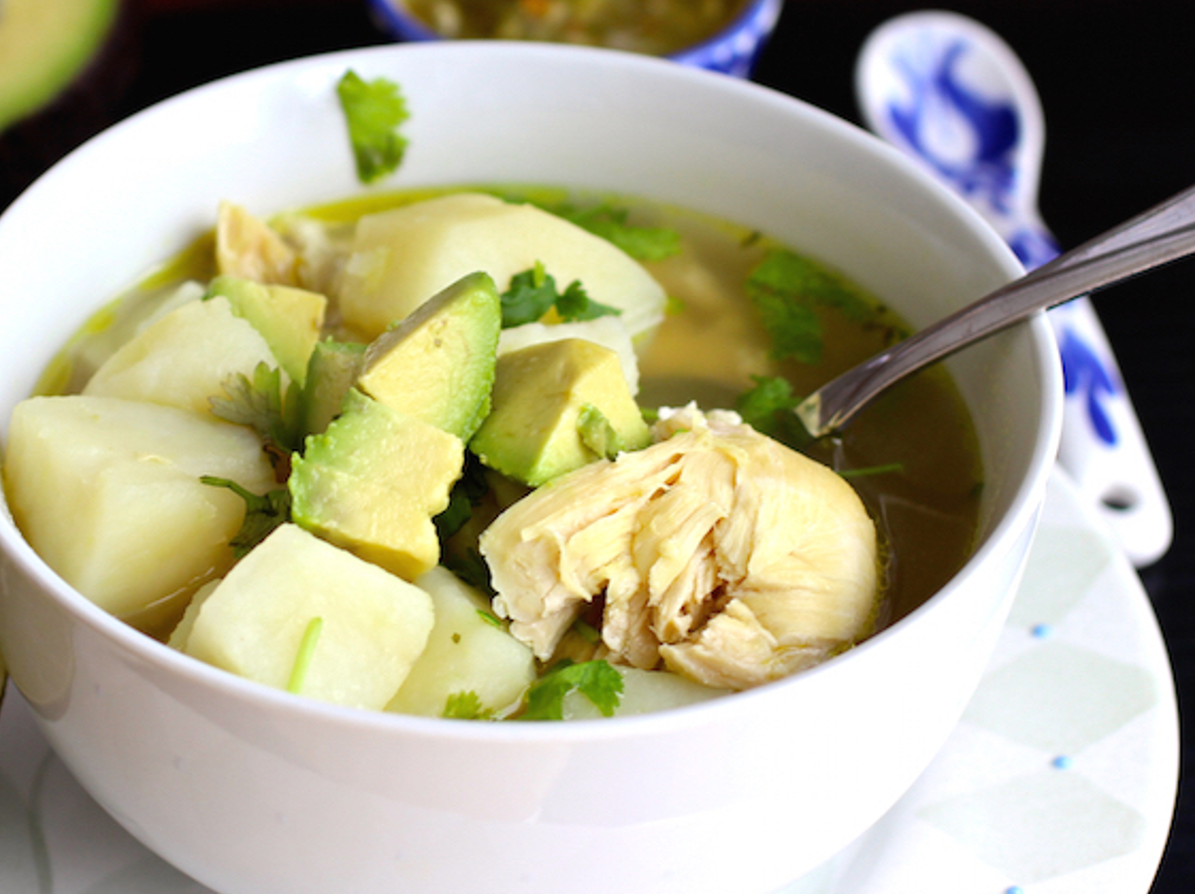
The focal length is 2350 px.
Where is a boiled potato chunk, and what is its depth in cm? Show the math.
Pixel: (484, 247)
Opposite edges: (352, 256), (659, 286)
Span in pixels = √((659 - 352)² + (286 - 256)²) = 308 px
Actual span ≈ 4.1 cm
Depth = focal length · actual span / span in pixels = 2350 · 4.1 / 308 = 31.3 cm
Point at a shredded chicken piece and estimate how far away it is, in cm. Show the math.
Pixel: (693, 554)
Opposite edges: (480, 545), (876, 558)
Span in pixels = √((876 - 480)² + (558 - 545)²) = 396 px
Actual span ≈ 4.6 cm
Depth = focal length · actual span / span in pixels = 2350 · 4.6 / 396 = 27.3 cm
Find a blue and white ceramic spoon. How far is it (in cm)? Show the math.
Pixel: (1002, 179)
Opposite edges: (912, 13), (1159, 554)
Span in pixels = √((1159 - 912)² + (554 - 13)²) = 595 px
Actual span ≈ 10.8 cm
Depth = focal length · actual span / span in pixels = 2350 · 10.8 / 595 = 42.7 cm
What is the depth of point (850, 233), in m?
0.317
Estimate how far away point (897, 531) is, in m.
0.298
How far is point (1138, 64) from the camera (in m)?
0.462
